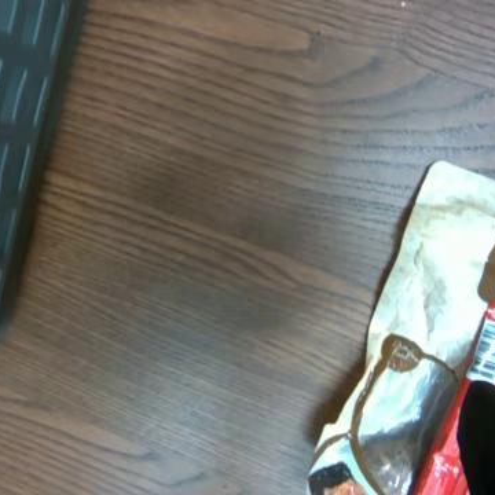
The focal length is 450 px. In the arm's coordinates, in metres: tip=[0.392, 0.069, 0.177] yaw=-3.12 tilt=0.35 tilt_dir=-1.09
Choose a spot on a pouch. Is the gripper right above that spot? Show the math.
Pouch: at (490, 343)
Spot straight below the gripper: (261, 261)
Error right in the picture ≈ 0.121 m
Error up in the picture ≈ -0.033 m
Picture right, in the arm's axes = (cos(yaw), sin(yaw)) = (cos(-3.12), sin(-3.12)) = (-1.000, -0.022)
Picture up, in the arm's axes = (-sin(yaw), cos(yaw)) = (0.022, -1.000)
Move = error right × picture right + error up × picture up = 0.121 × (-1.000, -0.022) + (-0.033) × (0.022, -1.000) = (-0.122, 0.030) m
Target = tip + move = (0.392, 0.069) + (-0.122, 0.030) = (0.270, 0.099) m
Length of the move = √((-0.122)² + 0.030²) = 0.126 m
Lined up (within 0.02 m)? 0.126 ≥ 0.02, so no
